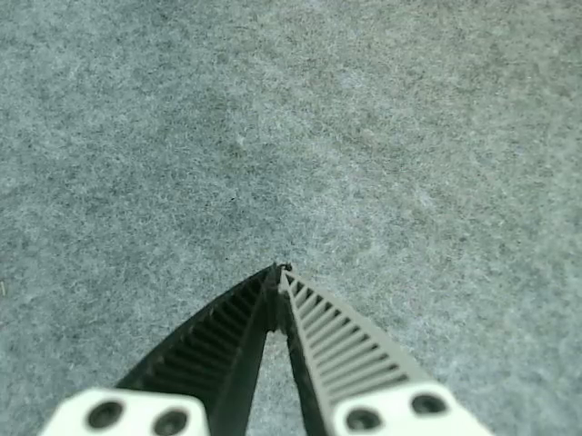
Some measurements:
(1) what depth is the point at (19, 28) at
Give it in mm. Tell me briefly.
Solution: Looks like 206mm.
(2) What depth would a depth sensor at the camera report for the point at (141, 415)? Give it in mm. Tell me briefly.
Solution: About 71mm.
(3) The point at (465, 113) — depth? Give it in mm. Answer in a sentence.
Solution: That's 196mm.
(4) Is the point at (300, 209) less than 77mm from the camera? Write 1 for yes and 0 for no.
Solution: 0
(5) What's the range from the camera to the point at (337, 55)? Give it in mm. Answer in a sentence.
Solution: It's roughly 203mm from the lens.
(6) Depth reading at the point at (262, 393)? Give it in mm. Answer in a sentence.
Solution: The depth is 164mm.
